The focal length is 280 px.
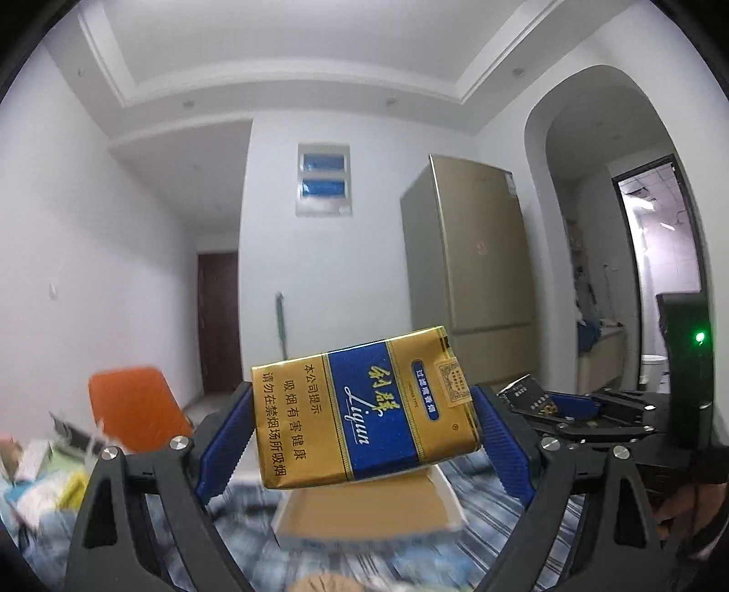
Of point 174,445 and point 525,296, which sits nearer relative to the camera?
point 174,445

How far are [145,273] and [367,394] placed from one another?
3.05 meters

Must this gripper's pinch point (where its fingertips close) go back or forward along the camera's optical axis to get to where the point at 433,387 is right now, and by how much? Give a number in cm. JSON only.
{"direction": "back", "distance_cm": 2.4}

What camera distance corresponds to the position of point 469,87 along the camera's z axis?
1355 millimetres

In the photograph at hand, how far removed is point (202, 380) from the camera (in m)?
3.65

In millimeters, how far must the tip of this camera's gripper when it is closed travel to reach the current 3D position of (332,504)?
374

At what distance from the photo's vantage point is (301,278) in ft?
4.90

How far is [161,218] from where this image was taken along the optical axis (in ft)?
8.06

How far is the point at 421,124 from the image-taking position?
1766 millimetres

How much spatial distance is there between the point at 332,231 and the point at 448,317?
817 mm

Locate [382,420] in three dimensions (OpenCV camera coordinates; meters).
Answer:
(0.007, 0.043, 0.100)

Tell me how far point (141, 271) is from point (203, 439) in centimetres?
297.0

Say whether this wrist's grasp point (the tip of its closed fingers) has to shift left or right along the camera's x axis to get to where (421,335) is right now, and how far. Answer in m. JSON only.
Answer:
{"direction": "right", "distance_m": 0.025}

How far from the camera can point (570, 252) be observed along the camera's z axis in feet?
6.60

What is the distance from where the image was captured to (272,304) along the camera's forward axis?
144.7 cm

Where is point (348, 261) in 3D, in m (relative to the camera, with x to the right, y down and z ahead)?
(-0.090, -0.255, 1.558)

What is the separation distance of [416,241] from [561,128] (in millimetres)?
1569

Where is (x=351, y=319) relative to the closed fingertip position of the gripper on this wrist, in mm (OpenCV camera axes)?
(-76, 36, 1408)

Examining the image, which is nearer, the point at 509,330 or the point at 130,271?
the point at 509,330

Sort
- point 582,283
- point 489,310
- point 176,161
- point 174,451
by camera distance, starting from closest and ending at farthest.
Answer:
point 174,451 < point 489,310 < point 176,161 < point 582,283

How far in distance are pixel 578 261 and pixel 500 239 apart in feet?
5.15

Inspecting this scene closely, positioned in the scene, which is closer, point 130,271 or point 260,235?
point 260,235

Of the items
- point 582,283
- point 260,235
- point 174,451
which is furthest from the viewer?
point 582,283

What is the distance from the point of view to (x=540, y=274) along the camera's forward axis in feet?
4.79

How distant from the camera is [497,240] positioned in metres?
1.20

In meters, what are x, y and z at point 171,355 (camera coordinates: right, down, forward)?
(-2.323, 0.583, 2.757)

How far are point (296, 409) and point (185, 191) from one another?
3.22m
